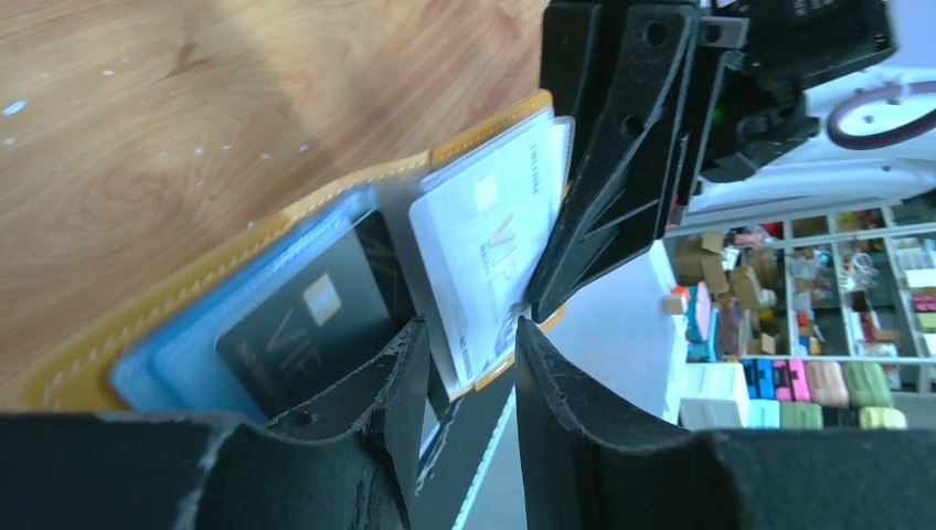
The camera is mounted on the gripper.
If this photo were mirrored left to right, would the black credit card at (304, 326) end up on the left half?
no
In a left-right mirrored copy of the photo, which side of the black credit card at (304, 326) is the white credit card at (486, 243) on, left or right?
left
If this image were a map with north pointing down, which of the black credit card at (304, 326) or the white credit card at (486, 243) would lie further north?
the black credit card
